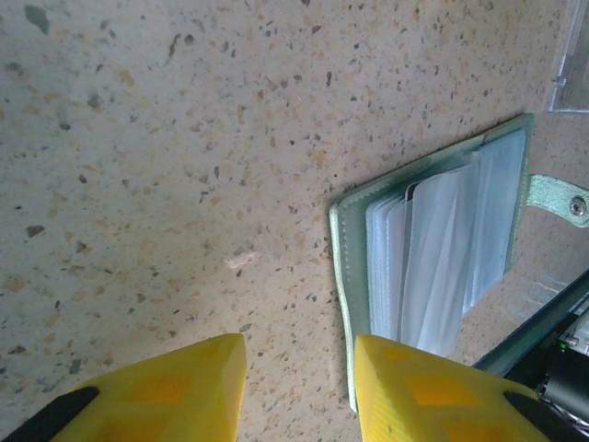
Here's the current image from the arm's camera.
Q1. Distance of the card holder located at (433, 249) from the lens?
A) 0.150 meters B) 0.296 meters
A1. A

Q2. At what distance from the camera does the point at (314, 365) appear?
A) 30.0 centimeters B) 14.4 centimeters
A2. B

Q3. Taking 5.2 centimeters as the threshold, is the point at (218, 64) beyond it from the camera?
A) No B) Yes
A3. B

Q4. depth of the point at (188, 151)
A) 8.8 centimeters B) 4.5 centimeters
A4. A

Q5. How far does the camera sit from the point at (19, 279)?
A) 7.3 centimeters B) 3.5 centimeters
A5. A

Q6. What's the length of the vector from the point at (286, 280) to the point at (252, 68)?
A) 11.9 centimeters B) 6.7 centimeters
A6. B

